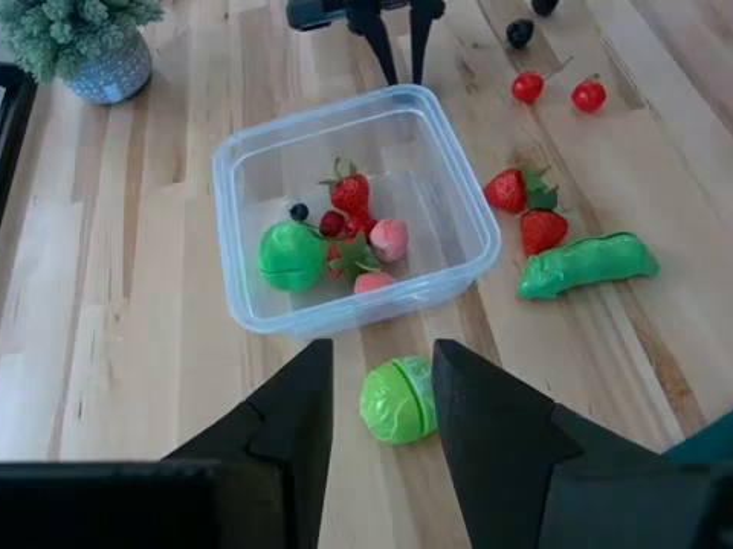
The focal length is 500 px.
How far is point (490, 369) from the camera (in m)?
0.09
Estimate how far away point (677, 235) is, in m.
0.35
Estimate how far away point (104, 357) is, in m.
0.38
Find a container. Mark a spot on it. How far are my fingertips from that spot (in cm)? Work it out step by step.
Where the fingertips would meet: at (393, 366), depth ≈ 11.0 cm
Container: at (255, 165), depth ≈ 40.4 cm
Forward = object depth - fingertip depth = 40.4 - 11.0 = 29.4 cm
Right of the fingertips ≈ -8.5 cm
Down from the fingertips ≈ -11.3 cm
Distance = sqrt(forward^2 + right^2 + down^2) = sqrt(29.4^2 + (-8.5)^2 + (-11.3)^2) = 32.6 cm
